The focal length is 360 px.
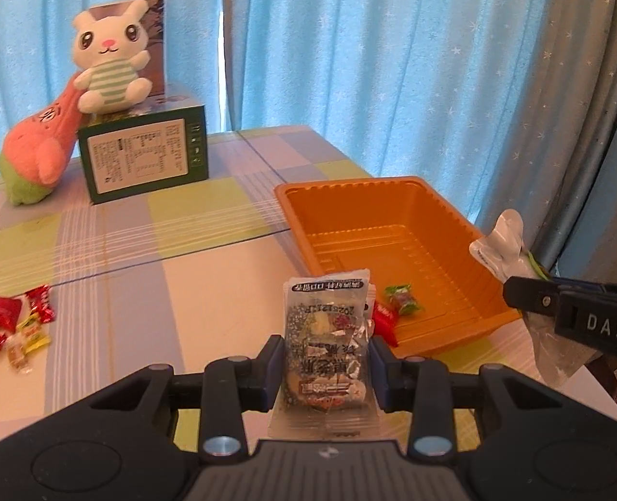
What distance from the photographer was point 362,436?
5.09 inches

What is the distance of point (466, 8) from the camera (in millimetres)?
716

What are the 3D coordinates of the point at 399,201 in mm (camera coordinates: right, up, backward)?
(127, 70, -495)

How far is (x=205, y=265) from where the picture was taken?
1.361ft

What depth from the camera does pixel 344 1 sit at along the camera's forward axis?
697mm

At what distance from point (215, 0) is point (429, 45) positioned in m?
0.539

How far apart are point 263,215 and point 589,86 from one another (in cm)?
109.6

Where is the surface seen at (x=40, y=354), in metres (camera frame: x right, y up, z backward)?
(-0.277, -0.105, -0.284)

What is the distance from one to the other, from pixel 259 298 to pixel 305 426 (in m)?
0.253

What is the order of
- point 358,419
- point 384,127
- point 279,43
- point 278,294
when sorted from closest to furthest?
point 358,419, point 278,294, point 279,43, point 384,127

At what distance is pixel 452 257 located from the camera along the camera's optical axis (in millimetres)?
423

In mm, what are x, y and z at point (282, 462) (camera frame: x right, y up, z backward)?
(-5, -37, -56)

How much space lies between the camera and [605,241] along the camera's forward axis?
0.864 meters

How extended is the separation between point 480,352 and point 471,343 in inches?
0.58

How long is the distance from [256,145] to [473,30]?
2.121 ft

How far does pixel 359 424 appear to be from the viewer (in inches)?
5.19

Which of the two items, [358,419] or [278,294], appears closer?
[358,419]

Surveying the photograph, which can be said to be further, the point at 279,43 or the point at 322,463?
the point at 279,43

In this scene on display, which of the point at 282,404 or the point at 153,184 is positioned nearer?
the point at 282,404

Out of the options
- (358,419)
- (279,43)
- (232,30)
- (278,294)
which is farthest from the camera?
(279,43)

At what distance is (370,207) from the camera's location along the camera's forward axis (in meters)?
0.486

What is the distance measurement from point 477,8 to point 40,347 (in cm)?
110.5

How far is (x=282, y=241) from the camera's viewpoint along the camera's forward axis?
1.519 ft
